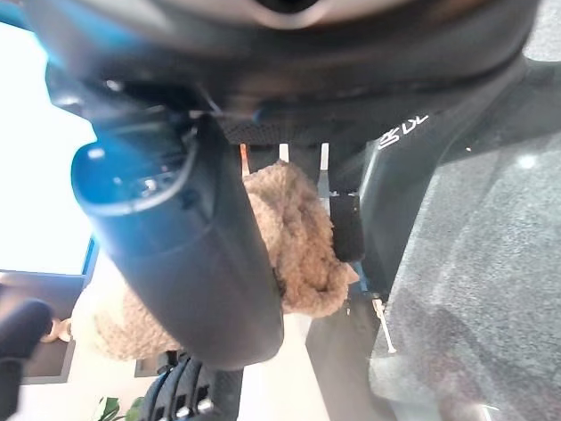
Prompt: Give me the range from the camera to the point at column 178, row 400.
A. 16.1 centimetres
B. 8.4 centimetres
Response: A

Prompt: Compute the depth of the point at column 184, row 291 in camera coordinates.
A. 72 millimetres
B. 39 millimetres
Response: A

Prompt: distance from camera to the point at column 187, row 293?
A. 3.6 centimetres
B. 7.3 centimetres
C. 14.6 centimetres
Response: B

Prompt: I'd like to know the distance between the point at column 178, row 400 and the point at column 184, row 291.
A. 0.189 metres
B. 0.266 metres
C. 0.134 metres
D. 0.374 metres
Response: C

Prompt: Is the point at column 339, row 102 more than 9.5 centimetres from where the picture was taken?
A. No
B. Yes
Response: A

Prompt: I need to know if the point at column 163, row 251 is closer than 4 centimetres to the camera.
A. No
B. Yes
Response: A

